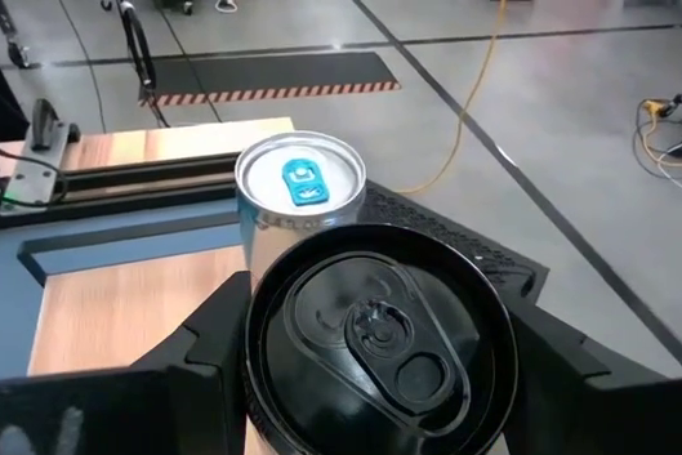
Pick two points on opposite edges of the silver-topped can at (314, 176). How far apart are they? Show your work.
True size ≈ 5.4 cm
Opposite edges: (240, 222), (355, 152)
Size in pixels = √((355 − 240)² + (222 − 152)²) = 135 px
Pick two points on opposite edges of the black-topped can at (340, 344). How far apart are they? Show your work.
True size ≈ 5.2 cm
Opposite edges: (245, 344), (515, 344)
Size in pixels = 515 − 245 = 270 px
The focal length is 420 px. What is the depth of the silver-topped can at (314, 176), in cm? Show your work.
Depth = focal length × true size / size in pixels = 420 × 5.4 / 135 = 16.8 cm
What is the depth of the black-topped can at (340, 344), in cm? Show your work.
Depth = focal length × true size / size in pixels = 420 × 5.2 / 270 = 8.1 cm
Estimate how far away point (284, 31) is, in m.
3.03
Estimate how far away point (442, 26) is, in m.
3.27
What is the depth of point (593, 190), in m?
2.01
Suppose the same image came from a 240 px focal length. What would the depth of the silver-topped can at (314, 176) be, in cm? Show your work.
Depth = focal length × true size / size in pixels = 240 × 5.4 / 135 = 9.6 cm
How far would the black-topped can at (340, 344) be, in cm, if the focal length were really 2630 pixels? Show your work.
Depth = focal length × true size / size in pixels = 2630 × 5.2 / 270 = 50.7 cm
